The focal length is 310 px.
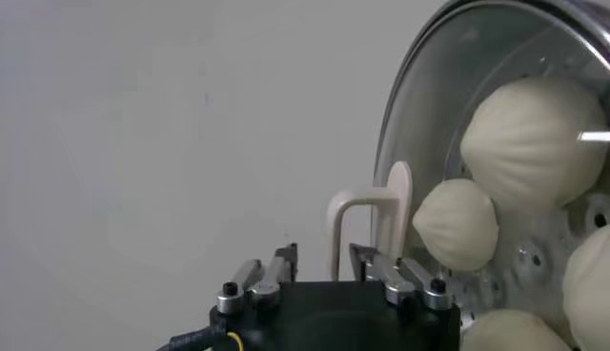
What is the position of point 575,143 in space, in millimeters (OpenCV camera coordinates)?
(130, -17, 151)

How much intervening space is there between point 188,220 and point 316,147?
255 millimetres

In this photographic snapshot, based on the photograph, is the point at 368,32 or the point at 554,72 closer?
the point at 554,72

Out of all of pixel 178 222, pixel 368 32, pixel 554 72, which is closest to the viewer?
pixel 554 72

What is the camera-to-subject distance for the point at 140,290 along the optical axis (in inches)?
21.90

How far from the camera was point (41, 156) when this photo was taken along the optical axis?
53.3 centimetres

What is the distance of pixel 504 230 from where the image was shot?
231 millimetres

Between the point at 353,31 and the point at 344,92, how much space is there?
0.096 metres

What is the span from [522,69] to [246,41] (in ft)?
1.339

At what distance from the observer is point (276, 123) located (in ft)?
1.699

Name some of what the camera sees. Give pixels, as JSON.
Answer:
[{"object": "clear glass cover", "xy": [429, 87]}]

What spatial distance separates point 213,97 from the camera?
0.514m

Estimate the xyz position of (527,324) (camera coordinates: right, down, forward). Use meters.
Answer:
(0.128, 0.085, 0.181)

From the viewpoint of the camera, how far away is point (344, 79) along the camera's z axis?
0.508 metres

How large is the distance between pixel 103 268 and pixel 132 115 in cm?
27.6

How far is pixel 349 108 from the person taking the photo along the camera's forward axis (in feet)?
1.687

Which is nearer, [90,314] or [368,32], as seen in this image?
[368,32]

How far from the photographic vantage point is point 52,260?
21.73 inches
